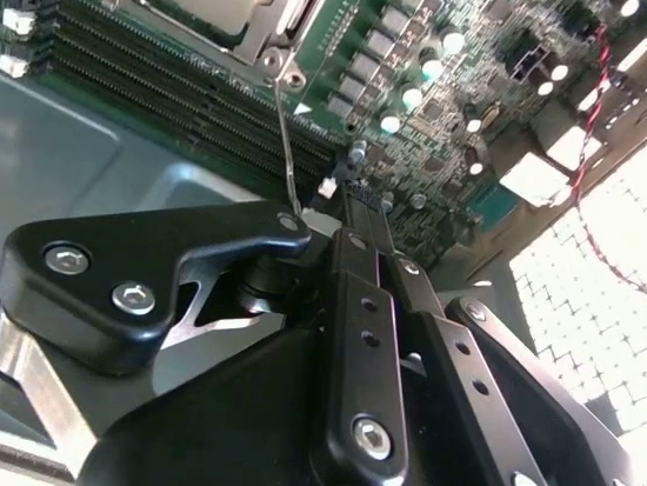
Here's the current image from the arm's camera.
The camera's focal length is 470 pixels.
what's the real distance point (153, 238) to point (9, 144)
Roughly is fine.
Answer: Roughly 141 mm in a straight line.
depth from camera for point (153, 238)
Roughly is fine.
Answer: I'd say 87 mm.
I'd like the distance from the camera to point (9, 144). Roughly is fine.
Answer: 185 mm.
